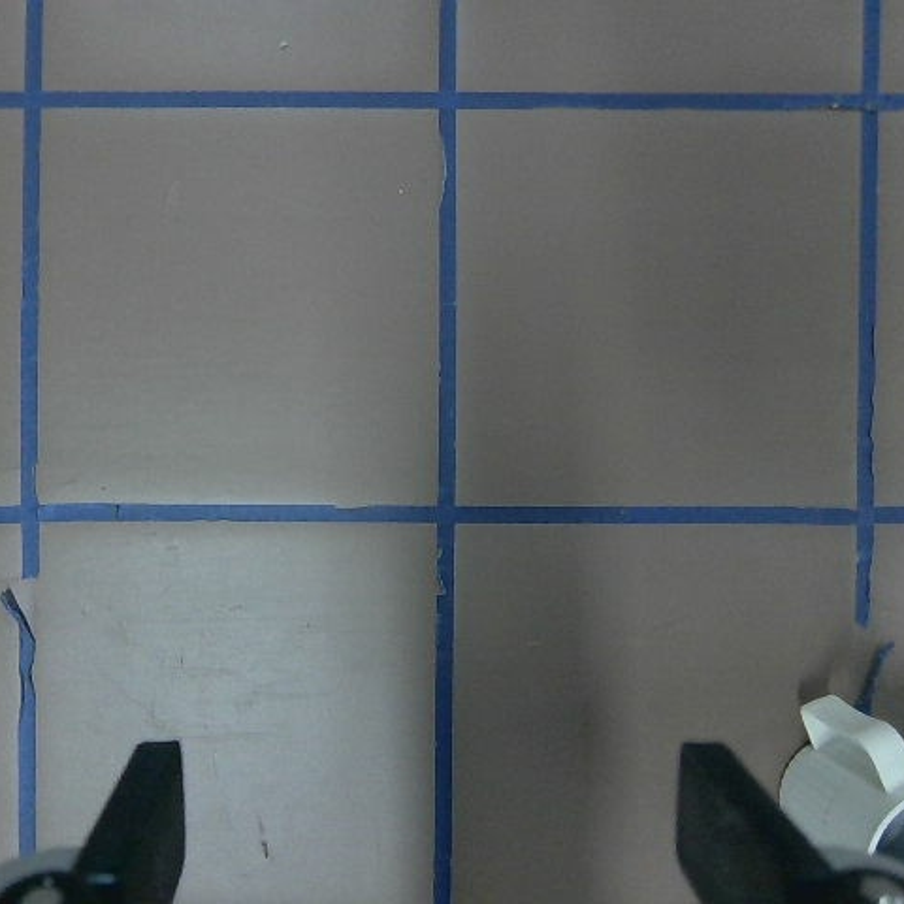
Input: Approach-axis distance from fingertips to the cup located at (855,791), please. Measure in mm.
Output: 260 mm
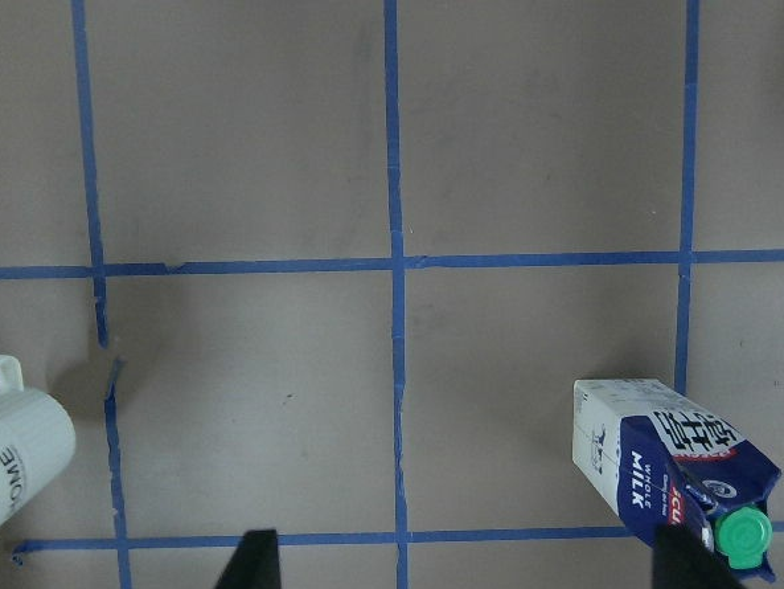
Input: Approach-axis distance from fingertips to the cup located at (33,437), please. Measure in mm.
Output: 267 mm
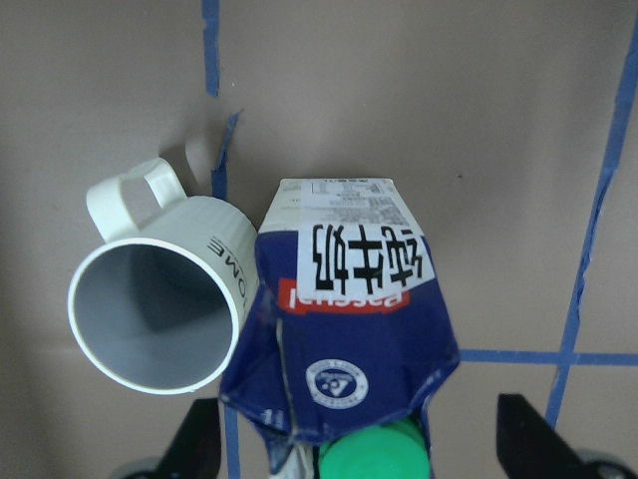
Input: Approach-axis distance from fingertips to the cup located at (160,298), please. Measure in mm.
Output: 132 mm
